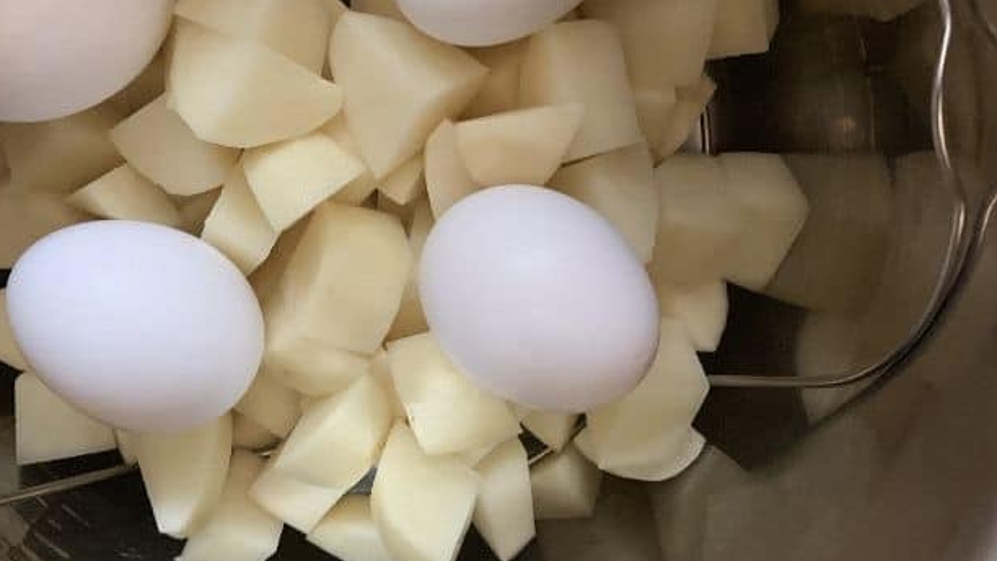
[request] Along whichever side is longest, how long is the diced potato cube at [245, 90]? Give it in cm. Answer in JSON.
[reply] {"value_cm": 4.3}
[request] How long would a straight line from the diced potato cube at [245, 90] to the white egg at [39, 15] be? Give it in cm. Answer in JSON.
[reply] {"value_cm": 4.7}
[request] what depth is the white egg at [39, 15] at
Give it in cm. Answer in JSON.
[reply] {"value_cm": 39.7}
